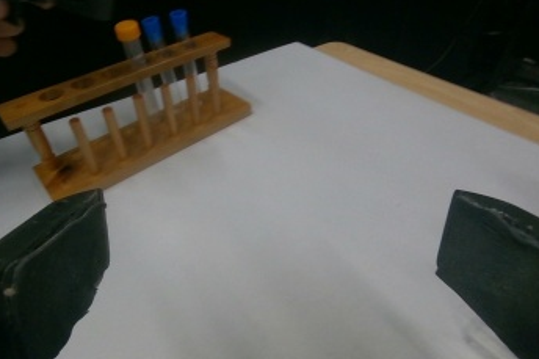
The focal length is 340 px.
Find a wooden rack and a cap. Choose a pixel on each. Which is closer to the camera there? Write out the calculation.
Wooden rack: at (107, 157), depth ~ 34.9 cm
Cap: at (129, 32), depth ~ 31.1 cm
Compare the depths: 31.1 < 34.9
Closer to the camera: cap
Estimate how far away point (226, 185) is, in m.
0.329
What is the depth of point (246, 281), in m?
0.251
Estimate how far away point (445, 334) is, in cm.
21.4
